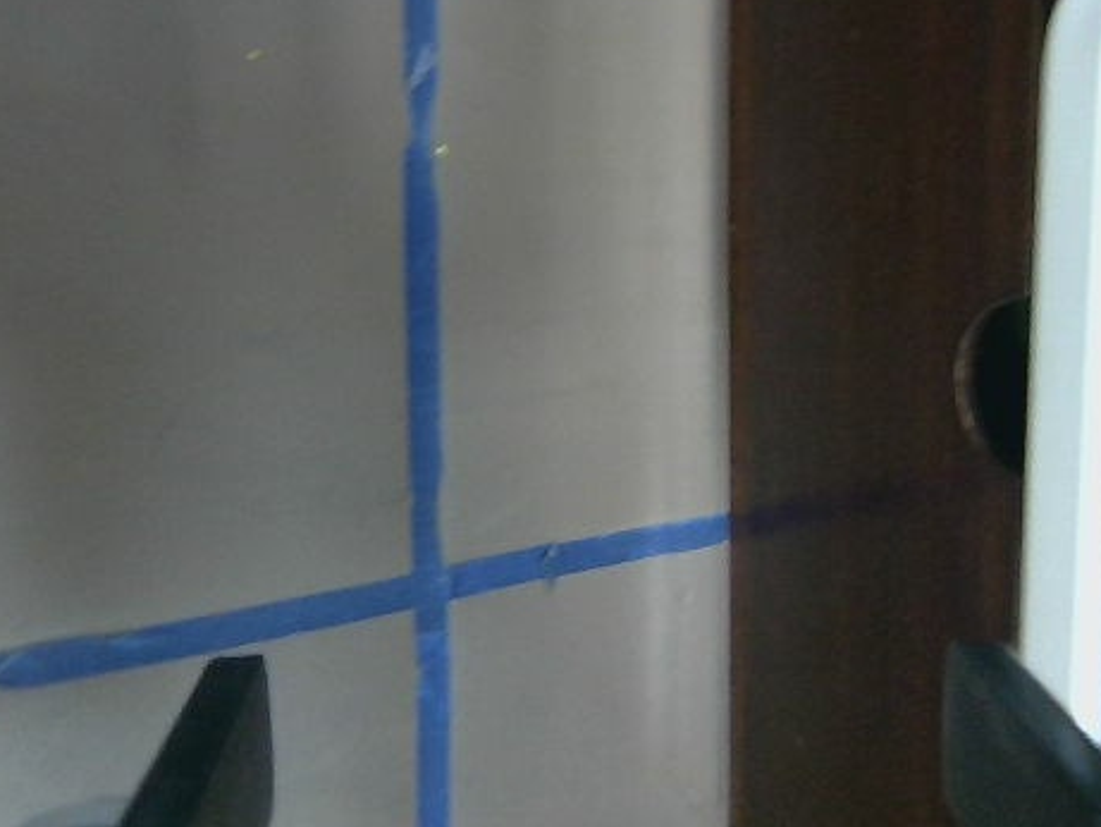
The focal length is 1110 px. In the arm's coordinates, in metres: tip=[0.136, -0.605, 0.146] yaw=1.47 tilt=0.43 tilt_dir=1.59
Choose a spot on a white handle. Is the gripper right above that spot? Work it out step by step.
White handle: at (1092, 56)
Going straight down, the gripper lands at: (329, 464)
Gap right in the picture ≈ 0.092 m
Gap up in the picture ≈ 0.090 m
Picture right, in the arm's axes = (cos(yaw), sin(yaw)) = (cos(1.47), sin(1.47)) = (0.101, 0.995)
Picture up, in the arm's axes = (-sin(yaw), cos(yaw)) = (-0.995, 0.101)
Move = gap right * picture right + gap up * picture up = 0.092 * (0.101, 0.995) + 0.090 * (-0.995, 0.101) = (-0.080, 0.101) m
Target = tip + move = (0.136, -0.605) + (-0.080, 0.101) = (0.056, -0.504) m
Distance to move = sqrt((-0.080)^2 + 0.101^2) = 0.129 m
Lined up (within 0.02 m)? 0.129 >= 0.02, so no
